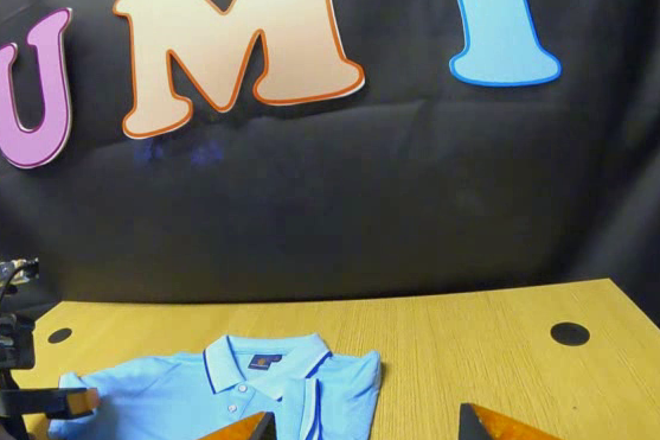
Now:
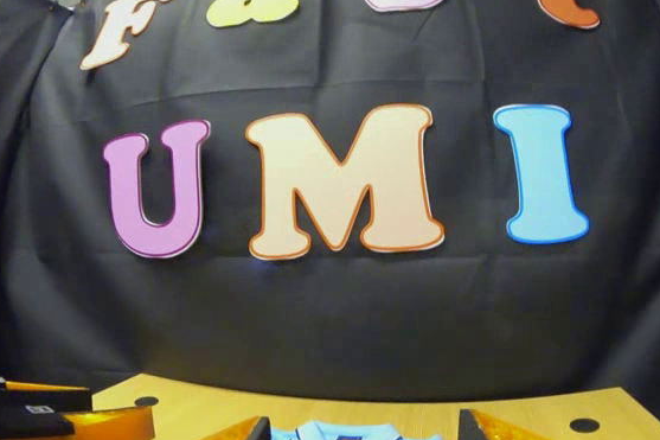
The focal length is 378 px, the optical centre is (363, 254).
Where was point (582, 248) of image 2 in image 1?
[553, 95]
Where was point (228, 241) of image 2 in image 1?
[102, 128]
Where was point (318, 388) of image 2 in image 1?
[236, 290]
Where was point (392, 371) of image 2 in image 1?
[320, 261]
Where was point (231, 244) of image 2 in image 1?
[107, 131]
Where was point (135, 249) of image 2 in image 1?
[16, 162]
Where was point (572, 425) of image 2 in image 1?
[555, 332]
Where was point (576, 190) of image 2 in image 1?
[540, 29]
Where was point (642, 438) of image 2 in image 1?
[640, 351]
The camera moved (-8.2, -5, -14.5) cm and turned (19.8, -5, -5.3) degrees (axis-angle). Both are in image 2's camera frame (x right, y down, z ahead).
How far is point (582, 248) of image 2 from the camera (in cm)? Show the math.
Match in image 1: (553, 95)
Lens distortion: too large to triangulate
Estimated depth ≈ 62.7 cm
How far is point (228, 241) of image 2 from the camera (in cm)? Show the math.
Match in image 1: (102, 128)
Lens distortion: too large to triangulate
Estimated depth ≈ 68.2 cm
